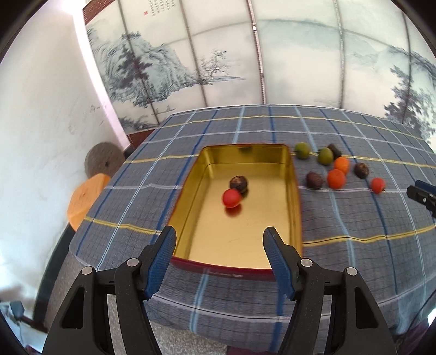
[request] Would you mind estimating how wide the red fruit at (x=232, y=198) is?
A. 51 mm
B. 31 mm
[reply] B
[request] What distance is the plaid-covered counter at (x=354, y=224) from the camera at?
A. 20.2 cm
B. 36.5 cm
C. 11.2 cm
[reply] A
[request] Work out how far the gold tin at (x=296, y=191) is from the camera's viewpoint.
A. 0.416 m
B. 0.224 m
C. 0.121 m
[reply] B
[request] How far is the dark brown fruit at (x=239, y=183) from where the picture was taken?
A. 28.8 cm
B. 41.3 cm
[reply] A
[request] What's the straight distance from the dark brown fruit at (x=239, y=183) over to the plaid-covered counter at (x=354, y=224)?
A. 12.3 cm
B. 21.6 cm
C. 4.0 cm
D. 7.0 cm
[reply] B
